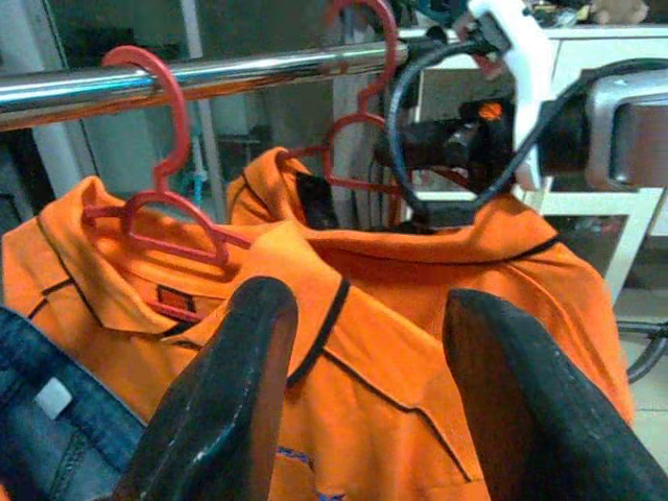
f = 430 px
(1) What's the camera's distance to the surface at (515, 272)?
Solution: roughly 28.9 centimeters
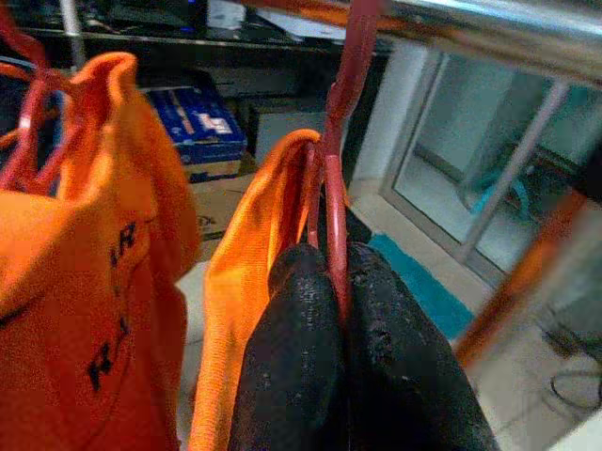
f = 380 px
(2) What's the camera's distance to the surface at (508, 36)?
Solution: roughly 9.9 centimeters
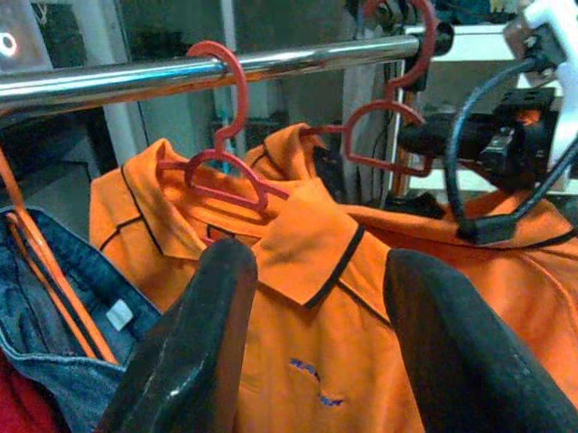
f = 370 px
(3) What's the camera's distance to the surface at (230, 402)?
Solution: roughly 7.1 centimeters
